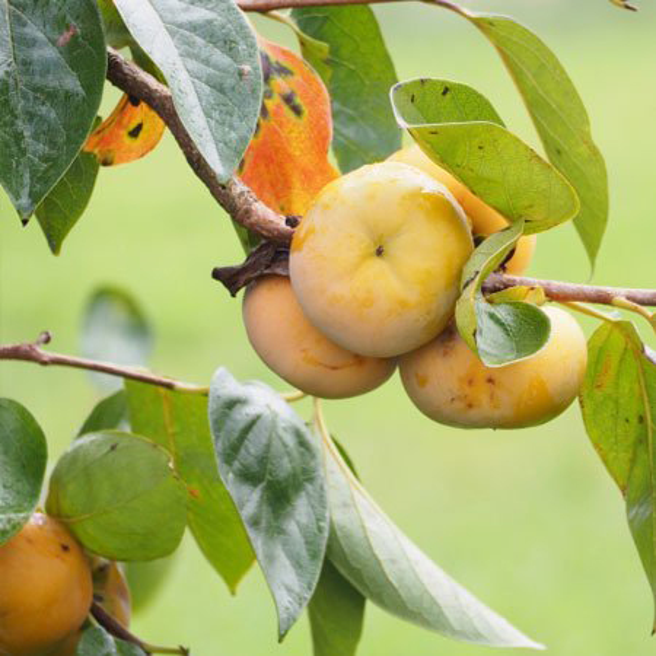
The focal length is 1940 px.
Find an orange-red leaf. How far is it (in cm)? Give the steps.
Location: (289, 134)
Endpoints: (289, 213), (290, 51)
Apparent span = sqrt((290 - 289)^2 + (213 - 51)^2) = 162 px
Physical span: about 6.8 cm
Depth = focal length * physical span / apparent span = 1940 * 6.8 / 162 = 81.4 cm
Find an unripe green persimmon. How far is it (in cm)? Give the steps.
Location: (381, 258)
Endpoints: (352, 350), (410, 166)
Apparent span = sqrt((410 - 352)^2 + (350 - 166)^2) = 193 px
Physical span: about 6.7 cm
Depth = focal length * physical span / apparent span = 1940 * 6.7 / 193 = 67.3 cm
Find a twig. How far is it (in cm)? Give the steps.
Location: (193, 155)
Endpoints: (108, 50), (280, 242)
Apparent span = sqrt((280 - 108)^2 + (242 - 50)^2) = 258 px
Physical span: about 9.5 cm
Depth = focal length * physical span / apparent span = 1940 * 9.5 / 258 = 71.4 cm
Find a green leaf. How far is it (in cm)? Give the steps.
Location: (271, 486)
Endpoints: (225, 369), (306, 602)
Apparent span = sqrt((306 - 225)^2 + (602 - 369)^2) = 247 px
Physical span: about 9.4 cm
Depth = focal length * physical span / apparent span = 1940 * 9.4 / 247 = 73.8 cm
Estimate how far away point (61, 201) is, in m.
0.80
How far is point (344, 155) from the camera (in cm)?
93.0
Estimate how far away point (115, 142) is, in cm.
83.0
